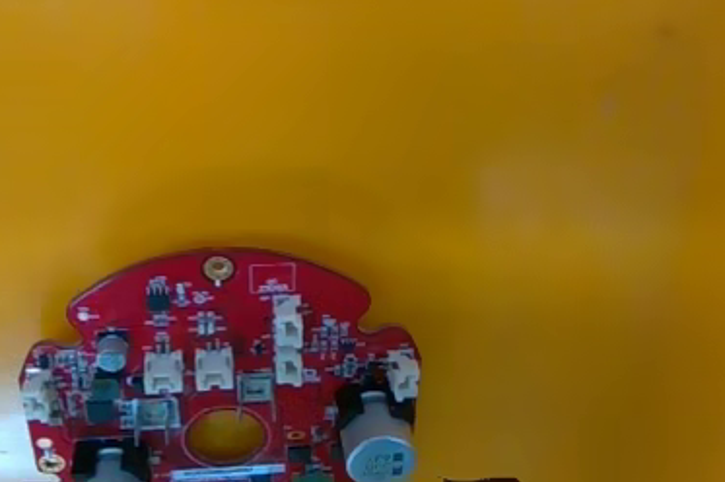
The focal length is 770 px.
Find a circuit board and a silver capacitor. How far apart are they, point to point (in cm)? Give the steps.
Circuit board: pixel (276, 354), depth: about 16.6 cm
Silver capacitor: pixel (374, 446), depth: about 16.7 cm
Gap across the image: about 3.0 cm
Depth gap = 16.7 - 16.6 = 0.1 cm
Total distance = sqrt(gap across the image^2 + depth gap^2) = sqrt(3.0^2 + 0.1^2) = 3.0 cm
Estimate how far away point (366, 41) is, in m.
0.164
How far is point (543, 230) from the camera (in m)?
0.182
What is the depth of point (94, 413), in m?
0.174
